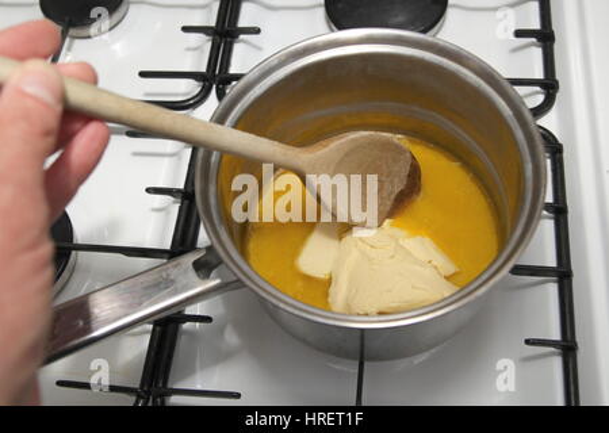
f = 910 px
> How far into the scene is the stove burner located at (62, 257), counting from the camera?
approx. 49.3 cm
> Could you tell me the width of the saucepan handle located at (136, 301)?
approx. 2.2 cm
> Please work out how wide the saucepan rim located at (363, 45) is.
approx. 17.3 cm
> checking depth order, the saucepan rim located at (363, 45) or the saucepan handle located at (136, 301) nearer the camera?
the saucepan handle
